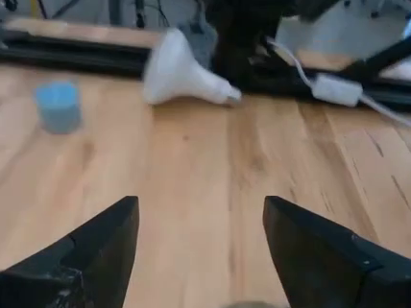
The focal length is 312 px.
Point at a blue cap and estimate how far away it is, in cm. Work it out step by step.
Pixel: (60, 105)
Edge pixels: (52, 81), (67, 133)
Size in pixels = sqrt((67 - 52)**2 + (133 - 81)**2) = 54 px
True size ~ 6.2 cm
Distance = focal length * true size / size in pixels = 312 * 6.2 / 54 = 35.8 cm
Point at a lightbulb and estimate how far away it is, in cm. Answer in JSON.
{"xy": [179, 67], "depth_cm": 36.7}
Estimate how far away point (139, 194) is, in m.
0.29
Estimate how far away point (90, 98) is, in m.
0.41
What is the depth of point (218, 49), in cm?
42.8
